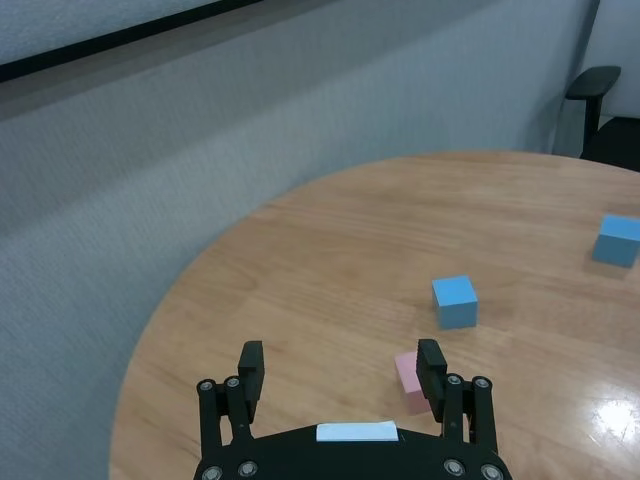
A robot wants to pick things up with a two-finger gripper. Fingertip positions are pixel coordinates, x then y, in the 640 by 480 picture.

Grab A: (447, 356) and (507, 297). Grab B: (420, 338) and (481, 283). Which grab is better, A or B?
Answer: B

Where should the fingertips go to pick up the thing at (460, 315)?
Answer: [[422, 313], [484, 305]]

